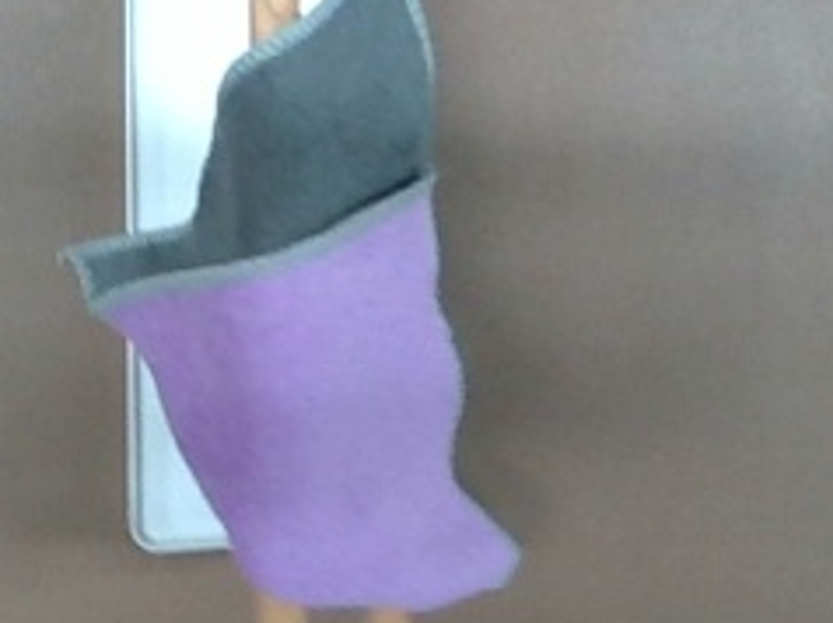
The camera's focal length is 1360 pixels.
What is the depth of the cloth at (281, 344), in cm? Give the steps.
True size ~ 16.1 cm
Opposite edges: (234, 68), (326, 603)
Apparent size = sqrt((326 - 234)**2 + (603 - 68)**2) = 543 px
Depth = focal length * true size / apparent size = 1360 * 16.1 / 543 = 40.3 cm
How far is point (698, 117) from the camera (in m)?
0.556
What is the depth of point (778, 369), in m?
0.578
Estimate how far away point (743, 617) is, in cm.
58.9
